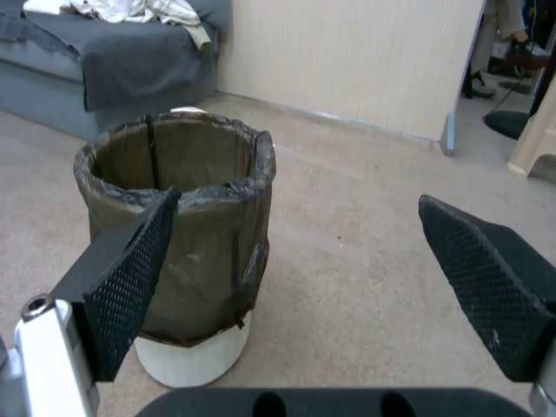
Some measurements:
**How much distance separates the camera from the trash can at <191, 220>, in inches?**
around 11.5 in

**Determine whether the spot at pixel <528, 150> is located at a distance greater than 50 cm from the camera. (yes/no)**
yes

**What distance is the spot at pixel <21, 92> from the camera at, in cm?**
around 103.0 cm

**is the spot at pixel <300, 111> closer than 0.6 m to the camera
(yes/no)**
no

